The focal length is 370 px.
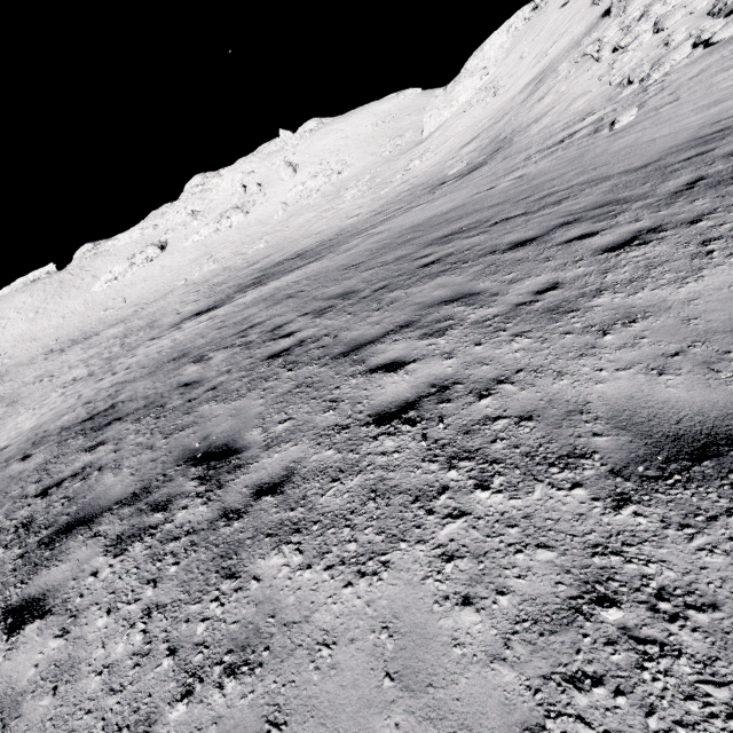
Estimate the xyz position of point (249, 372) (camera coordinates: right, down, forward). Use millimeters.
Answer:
(-2186, 117, 6824)

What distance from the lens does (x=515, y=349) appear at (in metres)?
3.82

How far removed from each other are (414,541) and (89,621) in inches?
101

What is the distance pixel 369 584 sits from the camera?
85.4 inches

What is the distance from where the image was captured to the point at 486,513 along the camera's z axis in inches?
90.0

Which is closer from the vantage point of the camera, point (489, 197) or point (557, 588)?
point (557, 588)

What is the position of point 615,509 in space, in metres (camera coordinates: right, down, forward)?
(1.36, 0.78, 2.01)

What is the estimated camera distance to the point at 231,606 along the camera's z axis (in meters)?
2.40

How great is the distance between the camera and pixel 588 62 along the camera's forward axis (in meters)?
23.9

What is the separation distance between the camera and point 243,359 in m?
7.90

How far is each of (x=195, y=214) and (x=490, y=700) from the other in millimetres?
72225

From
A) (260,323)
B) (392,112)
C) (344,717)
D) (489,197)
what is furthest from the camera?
(392,112)

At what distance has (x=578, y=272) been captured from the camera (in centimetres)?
487

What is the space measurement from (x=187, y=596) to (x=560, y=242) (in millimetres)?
6925

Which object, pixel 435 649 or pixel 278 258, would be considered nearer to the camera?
pixel 435 649

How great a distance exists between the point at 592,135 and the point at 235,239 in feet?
154

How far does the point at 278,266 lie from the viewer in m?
29.2

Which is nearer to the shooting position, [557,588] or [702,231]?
[557,588]

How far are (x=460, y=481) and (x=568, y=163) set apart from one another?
15149 millimetres

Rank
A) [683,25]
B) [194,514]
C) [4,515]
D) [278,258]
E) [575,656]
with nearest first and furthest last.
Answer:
[575,656]
[194,514]
[4,515]
[683,25]
[278,258]

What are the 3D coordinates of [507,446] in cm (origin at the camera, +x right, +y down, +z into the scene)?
(105, 59, 271)

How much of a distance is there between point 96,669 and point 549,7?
2224 inches

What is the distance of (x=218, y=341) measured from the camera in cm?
1089
